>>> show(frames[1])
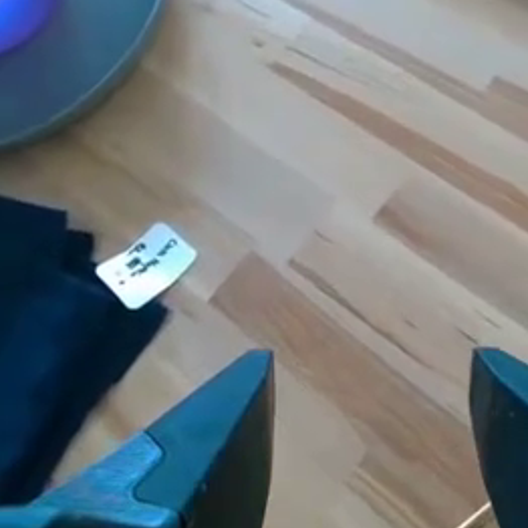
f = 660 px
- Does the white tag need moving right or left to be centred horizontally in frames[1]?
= right
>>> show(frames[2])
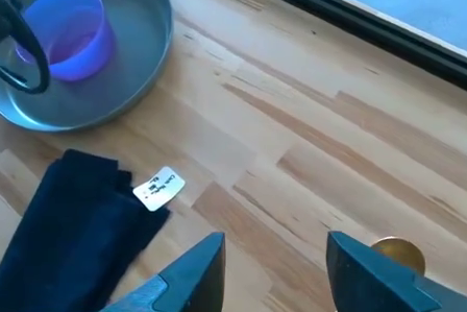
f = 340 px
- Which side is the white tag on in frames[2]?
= left
